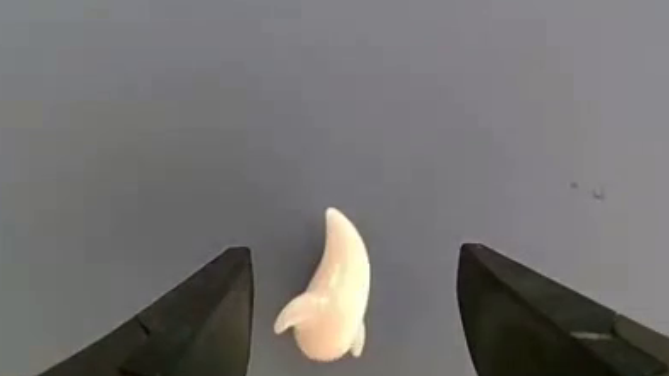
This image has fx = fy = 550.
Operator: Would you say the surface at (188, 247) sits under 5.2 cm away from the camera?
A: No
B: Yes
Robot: A
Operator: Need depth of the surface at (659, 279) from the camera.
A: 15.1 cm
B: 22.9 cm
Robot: A
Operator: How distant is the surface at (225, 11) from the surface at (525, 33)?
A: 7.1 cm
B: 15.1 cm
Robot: A
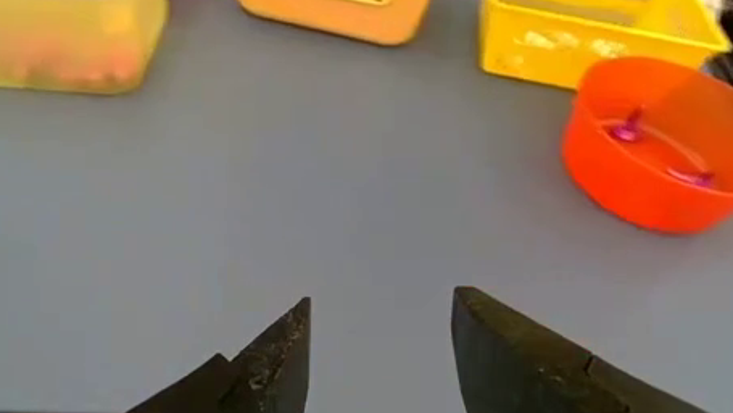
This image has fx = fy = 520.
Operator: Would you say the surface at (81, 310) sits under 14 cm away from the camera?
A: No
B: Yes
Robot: A
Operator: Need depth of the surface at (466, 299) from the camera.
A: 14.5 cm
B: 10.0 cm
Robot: B
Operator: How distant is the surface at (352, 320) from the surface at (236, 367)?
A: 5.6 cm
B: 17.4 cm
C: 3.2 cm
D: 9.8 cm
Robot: B
